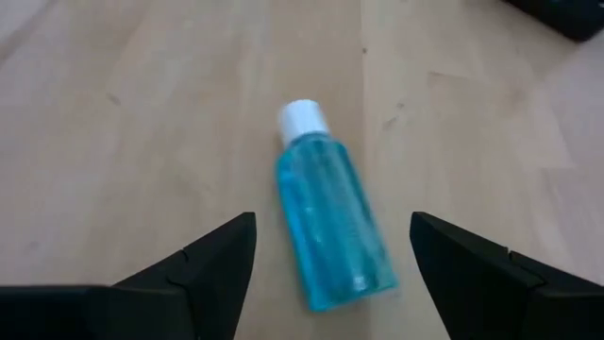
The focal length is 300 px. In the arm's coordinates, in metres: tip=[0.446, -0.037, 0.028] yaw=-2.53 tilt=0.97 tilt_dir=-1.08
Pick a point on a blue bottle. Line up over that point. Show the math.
Blue bottle: at (344, 267)
Where the gripper would land: (323, 237)
Offset right in the image ≈ 0.008 m
Offset up in the image ≈ -0.011 m
Image right, in the arm's axes = (cos(yaw), sin(yaw)) = (cos(-2.53), sin(-2.53)) = (-0.819, -0.574)
Image up, in the arm's axes = (-sin(yaw), cos(yaw)) = (0.574, -0.819)
Move = offset right · image right + offset up · image up = 0.008 · (-0.819, -0.574) + (-0.011) · (0.574, -0.819) = (-0.013, 0.004) m
Target = tip + move = (0.446, -0.037) + (-0.013, 0.004) = (0.433, -0.033) m
Length of the move = √((-0.013)² + 0.004²) = 0.014 m
Lined up already (within 0.02 m)? 0.014 < 0.02, so yes
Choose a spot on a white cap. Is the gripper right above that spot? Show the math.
White cap: at (300, 117)
Where the gripper would land: (323, 237)
Offset right in the image ≈ -0.011 m
Offset up in the image ≈ 0.058 m
Image right, in the arm's axes = (cos(yaw), sin(yaw)) = (cos(-2.53), sin(-2.53)) = (-0.819, -0.574)
Image up, in the arm's axes = (-sin(yaw), cos(yaw)) = (0.574, -0.819)
Move = offset right · image right + offset up · image up = -0.011 · (-0.819, -0.574) + 0.058 · (0.574, -0.819) = (0.042, -0.041) m
Target = tip + move = (0.446, -0.037) + (0.042, -0.041) = (0.488, -0.078) m
Length of the move = √(0.042² + (-0.041)²) = 0.059 m
Lined up (within 0.02 m)? 0.059 ≥ 0.02, so no
